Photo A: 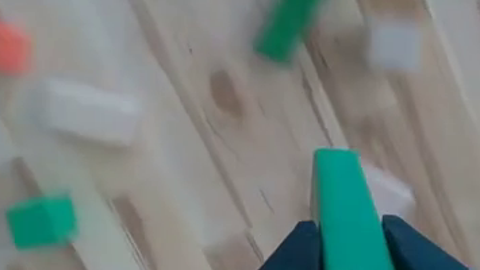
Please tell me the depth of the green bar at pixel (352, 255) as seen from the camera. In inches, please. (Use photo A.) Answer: 3.3 inches
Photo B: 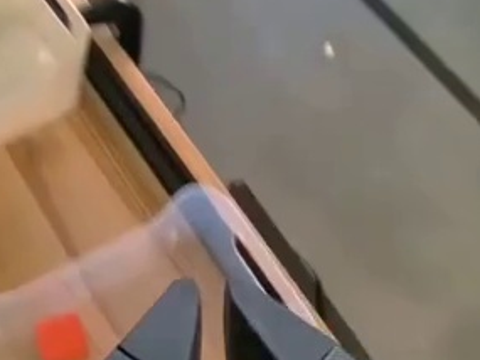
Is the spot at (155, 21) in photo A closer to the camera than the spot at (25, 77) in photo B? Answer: Yes
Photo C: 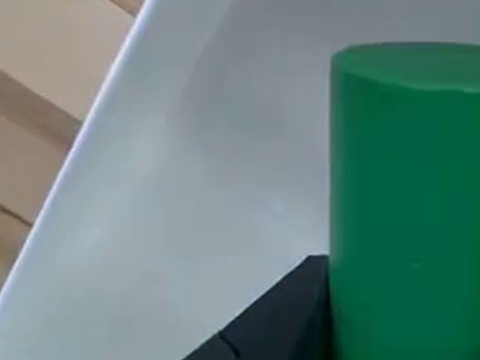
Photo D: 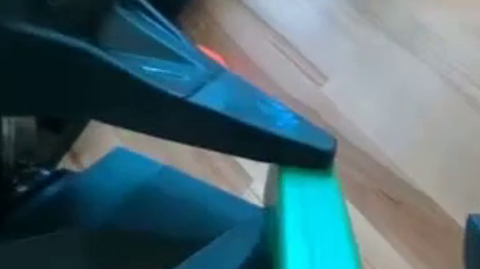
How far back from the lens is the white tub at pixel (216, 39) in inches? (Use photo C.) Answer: 5.8 inches
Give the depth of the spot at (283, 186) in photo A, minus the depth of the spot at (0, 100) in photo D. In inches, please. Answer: 7.7 inches
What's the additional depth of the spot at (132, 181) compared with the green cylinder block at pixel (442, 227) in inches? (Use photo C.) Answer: 4.2 inches
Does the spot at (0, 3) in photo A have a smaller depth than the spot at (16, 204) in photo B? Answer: Yes
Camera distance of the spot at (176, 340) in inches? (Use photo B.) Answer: 3.0 inches
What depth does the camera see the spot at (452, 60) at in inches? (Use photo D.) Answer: 14.1 inches
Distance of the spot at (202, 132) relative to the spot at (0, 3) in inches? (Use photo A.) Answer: 6.4 inches
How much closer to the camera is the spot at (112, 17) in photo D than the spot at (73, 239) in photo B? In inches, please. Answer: 10.6 inches
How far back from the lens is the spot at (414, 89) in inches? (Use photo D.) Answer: 14.6 inches
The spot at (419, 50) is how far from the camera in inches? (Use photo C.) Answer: 3.5 inches
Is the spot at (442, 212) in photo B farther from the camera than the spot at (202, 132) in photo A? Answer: Yes
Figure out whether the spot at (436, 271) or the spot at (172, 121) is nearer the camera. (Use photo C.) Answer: The spot at (436, 271)
